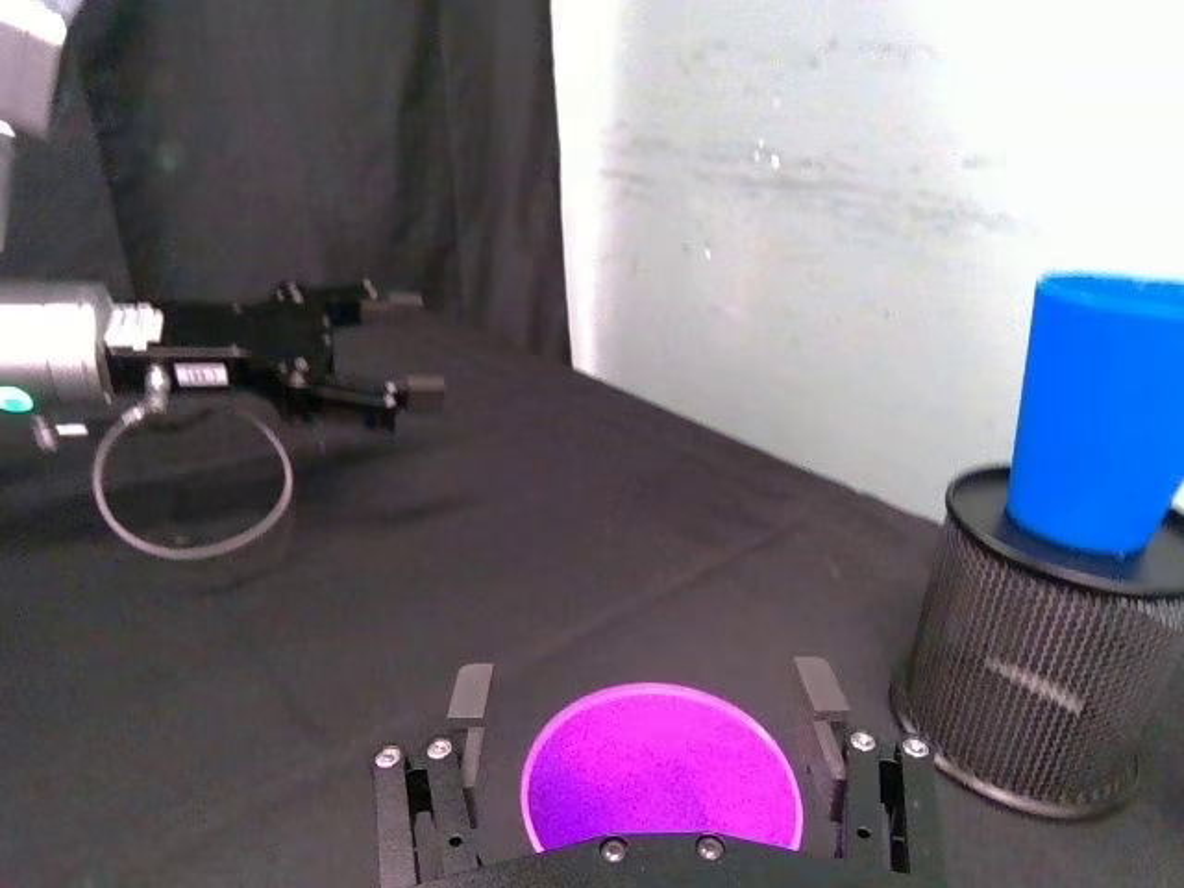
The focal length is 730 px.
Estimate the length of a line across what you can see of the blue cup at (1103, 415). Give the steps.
Physical span ~ 9.5 cm
Endpoints: (1089, 549), (1119, 277)
Span in pixels = sqrt((1119 - 1089)**2 + (549 - 277)**2) = 274 px
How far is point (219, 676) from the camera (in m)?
0.31
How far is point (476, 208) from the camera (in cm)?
95.9
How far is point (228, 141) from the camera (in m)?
0.76
